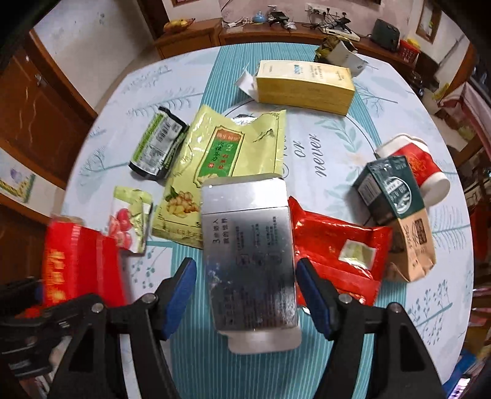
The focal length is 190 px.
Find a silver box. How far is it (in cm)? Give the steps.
Location: (248, 261)
Edge pixels: (204, 268), (293, 260)
Size in the image = sqrt((293 - 204)^2 + (268 - 260)^2) = 89 px
Real size: about 5.8 cm
Depth = focal length * real size / size in the image = 190 * 5.8 / 89 = 12.4 cm
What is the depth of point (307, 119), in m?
0.186
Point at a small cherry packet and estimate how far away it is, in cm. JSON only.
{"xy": [128, 221], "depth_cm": 14.8}
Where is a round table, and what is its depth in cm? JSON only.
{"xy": [322, 147], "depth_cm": 17.4}
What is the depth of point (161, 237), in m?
0.162
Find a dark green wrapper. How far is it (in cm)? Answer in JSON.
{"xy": [156, 144], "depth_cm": 17.7}
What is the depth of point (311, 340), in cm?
12.2
